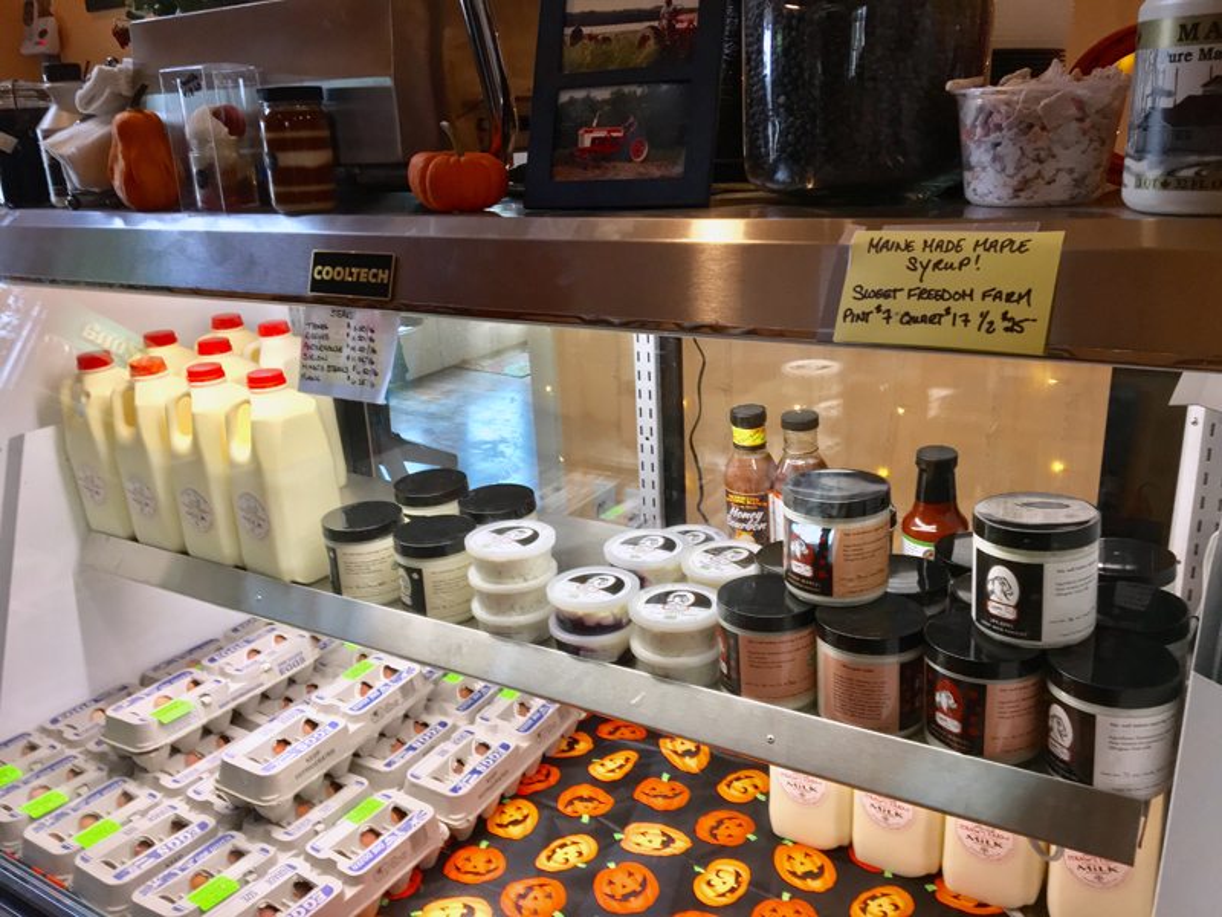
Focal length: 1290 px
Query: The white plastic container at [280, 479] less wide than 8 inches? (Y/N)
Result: Y.
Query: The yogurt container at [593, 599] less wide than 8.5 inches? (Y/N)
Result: Y.
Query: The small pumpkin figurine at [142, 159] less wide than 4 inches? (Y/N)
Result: Y.
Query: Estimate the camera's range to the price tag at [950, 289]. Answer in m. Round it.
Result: 0.83 meters.
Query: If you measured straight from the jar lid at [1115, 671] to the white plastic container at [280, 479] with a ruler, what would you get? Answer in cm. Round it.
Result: 87 centimeters.
